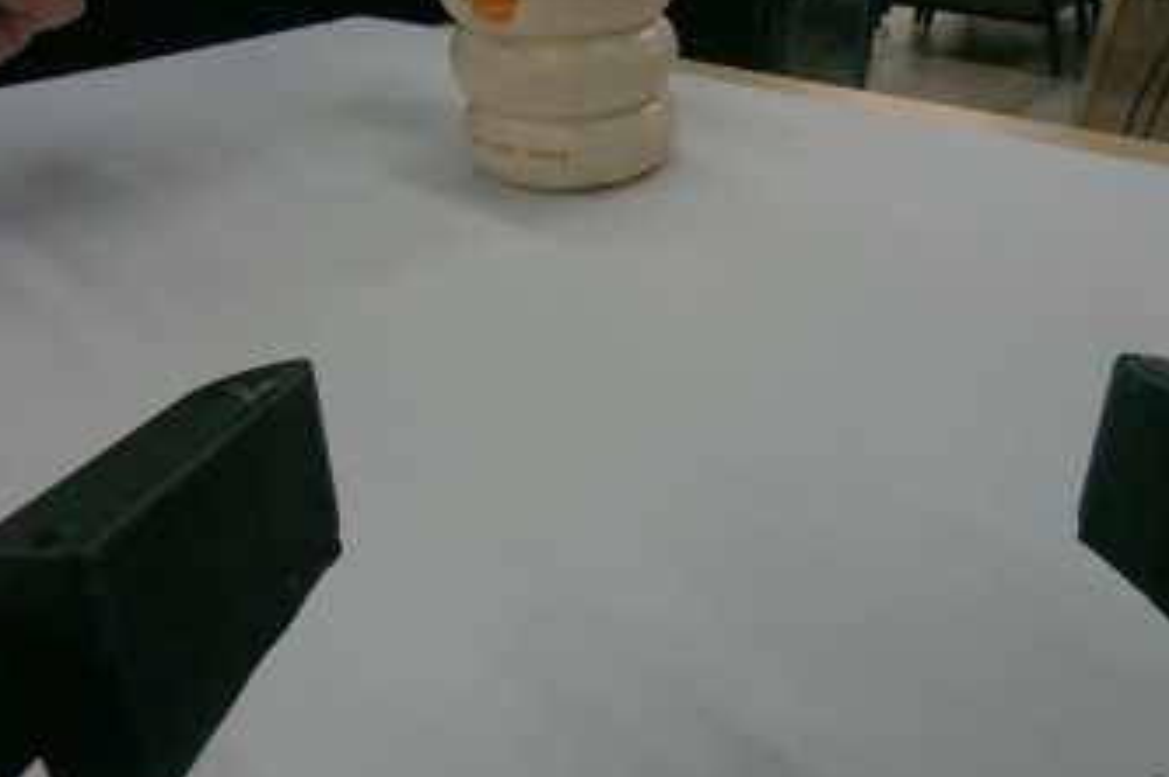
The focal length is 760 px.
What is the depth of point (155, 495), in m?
0.06
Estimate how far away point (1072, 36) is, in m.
3.20
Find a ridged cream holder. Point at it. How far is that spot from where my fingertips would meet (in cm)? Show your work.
Where the fingertips would meet: at (713, 443), depth ≈ 11.2 cm
Ridged cream holder: at (565, 54), depth ≈ 30.7 cm
Forward = object depth - fingertip depth = 30.7 - 11.2 = 19.5 cm
Right of the fingertips ≈ -4.4 cm
Down from the fingertips ≈ -14.6 cm
Total distance = √(forward² + right² + down²) = √(19.5² + (-4.4)² + (-14.6)²) = 24.8 cm
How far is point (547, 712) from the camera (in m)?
0.15
